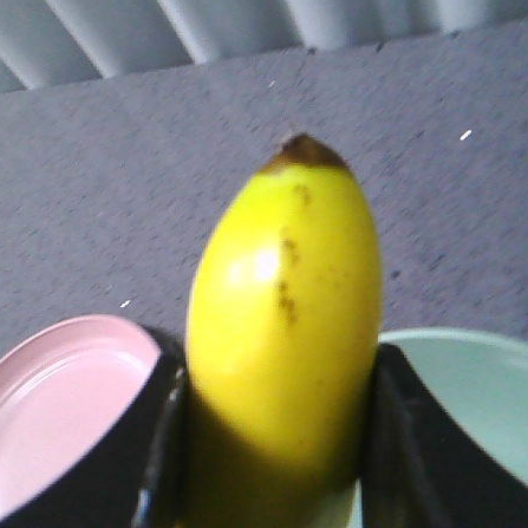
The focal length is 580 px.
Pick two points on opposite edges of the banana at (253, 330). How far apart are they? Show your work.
Actual span ~ 3.2 cm
Edges: (187, 328), (375, 336)
Apparent span = sqrt((375 - 187)**2 + (336 - 328)**2) = 188 px
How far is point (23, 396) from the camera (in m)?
0.437
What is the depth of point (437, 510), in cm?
6.4
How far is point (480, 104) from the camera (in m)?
0.430
